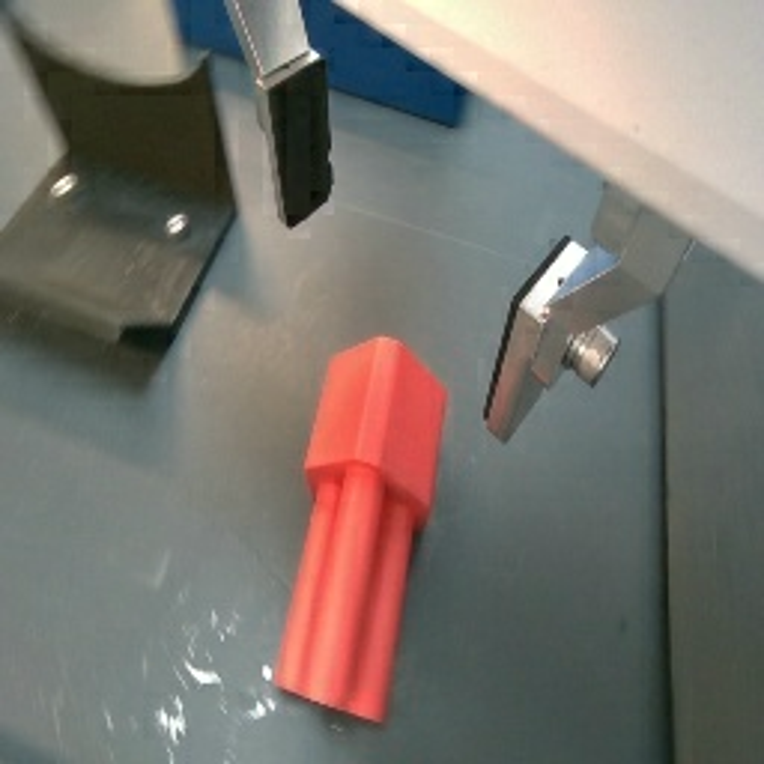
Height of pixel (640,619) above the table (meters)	0.000
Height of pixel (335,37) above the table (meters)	0.030
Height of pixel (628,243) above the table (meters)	0.143
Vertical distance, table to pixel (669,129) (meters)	0.165
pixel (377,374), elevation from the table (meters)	0.052
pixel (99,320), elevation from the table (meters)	0.037
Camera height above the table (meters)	0.200
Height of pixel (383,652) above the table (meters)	0.015
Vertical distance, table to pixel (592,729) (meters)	0.000
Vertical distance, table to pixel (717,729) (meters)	0.019
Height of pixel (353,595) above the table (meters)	0.039
